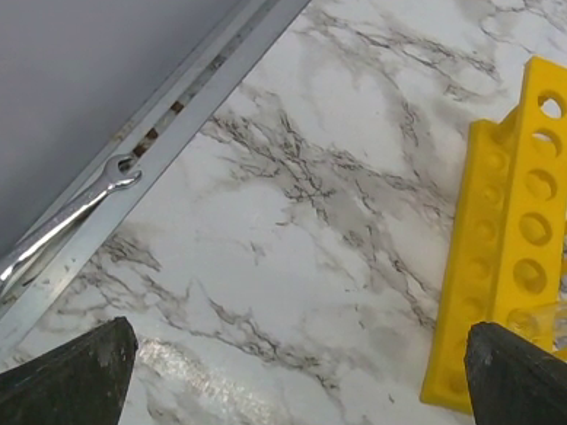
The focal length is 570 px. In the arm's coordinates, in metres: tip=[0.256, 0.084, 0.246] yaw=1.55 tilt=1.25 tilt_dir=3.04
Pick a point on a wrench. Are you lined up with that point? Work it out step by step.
Wrench: pixel (45, 236)
Where the gripper would land if lowered vertically: (234, 424)
Gap right in the image ≈ -0.133 m
Gap up in the image ≈ 0.120 m
Image right, in the arm's axes = (cos(yaw), sin(yaw)) = (cos(1.55), sin(1.55)) = (0.021, 1.000)
Image up, in the arm's axes = (-sin(yaw), cos(yaw)) = (-1.000, 0.021)
Move = gap right × image right + gap up × image up = -0.133 × (0.021, 1.000) + 0.120 × (-1.000, 0.021) = (-0.123, -0.130) m
Target = tip + move = (0.256, 0.084) + (-0.123, -0.130) = (0.133, -0.046) m
Distance to move = √((-0.123)² + (-0.130)²) = 0.179 m
Lined up (within 0.02 m)? 0.179 ≥ 0.02, so no
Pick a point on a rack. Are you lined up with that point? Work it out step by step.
Rack: pixel (512, 221)
Where the gripper would land if lowered vertically: (234, 424)
Gap right in the image ≈ 0.153 m
Gap up in the image ≈ 0.111 m
Image right, in the arm's axes = (cos(yaw), sin(yaw)) = (cos(1.55), sin(1.55)) = (0.021, 1.000)
Image up, in the arm's axes = (-sin(yaw), cos(yaw)) = (-1.000, 0.021)
Move = gap right × image right + gap up × image up = 0.153 × (0.021, 1.000) + 0.111 × (-1.000, 0.021) = (-0.108, 0.155) m
Target = tip + move = (0.256, 0.084) + (-0.108, 0.155) = (0.148, 0.239) m
Distance to move = √((-0.108)² + 0.155²) = 0.189 m
Lined up (within 0.02 m)? 0.189 ≥ 0.02, so no
